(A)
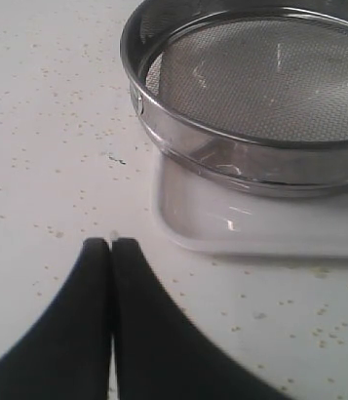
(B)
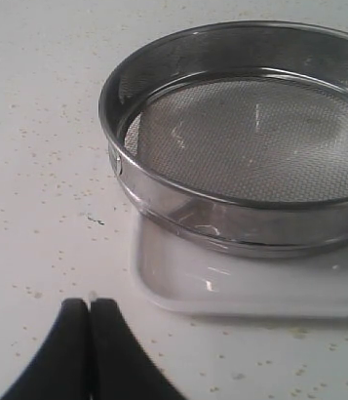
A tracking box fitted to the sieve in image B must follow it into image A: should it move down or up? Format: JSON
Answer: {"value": "up"}
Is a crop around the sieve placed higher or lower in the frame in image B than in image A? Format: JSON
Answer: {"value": "lower"}
